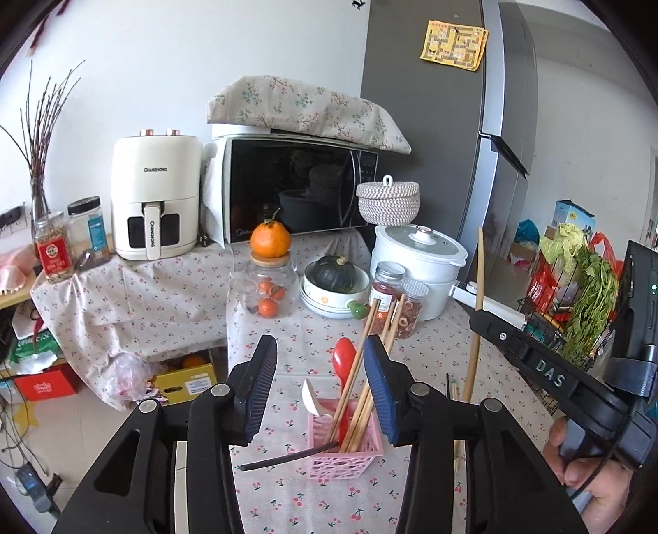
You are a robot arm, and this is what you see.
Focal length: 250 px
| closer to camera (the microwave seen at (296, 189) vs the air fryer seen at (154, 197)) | air fryer |
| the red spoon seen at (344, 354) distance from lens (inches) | 10 |
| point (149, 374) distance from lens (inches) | 19 |
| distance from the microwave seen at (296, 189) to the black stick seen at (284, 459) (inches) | 23 |
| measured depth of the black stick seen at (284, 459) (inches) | 6 |
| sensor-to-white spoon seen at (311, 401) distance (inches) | 9 |
